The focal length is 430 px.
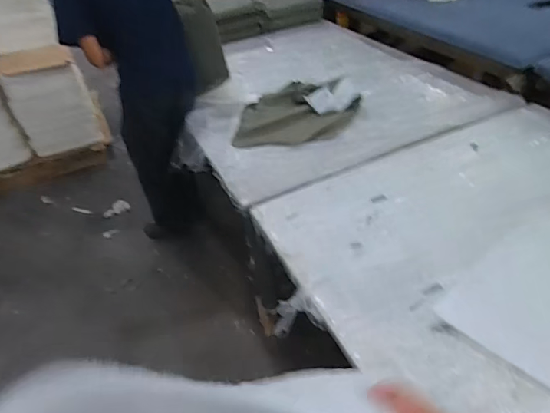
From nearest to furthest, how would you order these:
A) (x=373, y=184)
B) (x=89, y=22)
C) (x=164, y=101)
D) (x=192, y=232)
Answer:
(x=373, y=184), (x=89, y=22), (x=164, y=101), (x=192, y=232)

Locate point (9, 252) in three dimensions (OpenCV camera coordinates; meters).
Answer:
(-1.415, 0.248, 2.276)

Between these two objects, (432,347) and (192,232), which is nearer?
(432,347)

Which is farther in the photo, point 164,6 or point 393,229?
point 164,6

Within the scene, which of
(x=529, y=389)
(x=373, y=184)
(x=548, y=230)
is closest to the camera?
(x=529, y=389)

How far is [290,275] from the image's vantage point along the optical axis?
1112mm

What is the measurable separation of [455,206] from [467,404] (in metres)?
0.612

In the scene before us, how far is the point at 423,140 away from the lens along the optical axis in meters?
1.529

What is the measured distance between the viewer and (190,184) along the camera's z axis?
2.116m

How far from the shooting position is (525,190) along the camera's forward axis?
50.08 inches

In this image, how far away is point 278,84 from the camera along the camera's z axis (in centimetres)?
192.5

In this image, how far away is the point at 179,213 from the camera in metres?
2.122

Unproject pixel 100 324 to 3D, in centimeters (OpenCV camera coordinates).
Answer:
(-74.0, 49.8, 180.5)

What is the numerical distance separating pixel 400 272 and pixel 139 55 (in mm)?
1324

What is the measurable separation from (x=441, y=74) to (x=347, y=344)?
4.925 ft

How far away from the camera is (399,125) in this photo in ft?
5.082

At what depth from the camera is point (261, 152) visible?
1556mm

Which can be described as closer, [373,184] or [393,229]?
[393,229]

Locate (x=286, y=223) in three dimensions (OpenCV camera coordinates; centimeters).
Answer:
(3.5, 5.3, 130.6)

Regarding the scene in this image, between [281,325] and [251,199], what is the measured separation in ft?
1.362

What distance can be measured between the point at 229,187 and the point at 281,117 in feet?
1.460

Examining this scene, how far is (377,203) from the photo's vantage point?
4.242ft

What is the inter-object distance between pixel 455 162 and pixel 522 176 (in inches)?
7.85
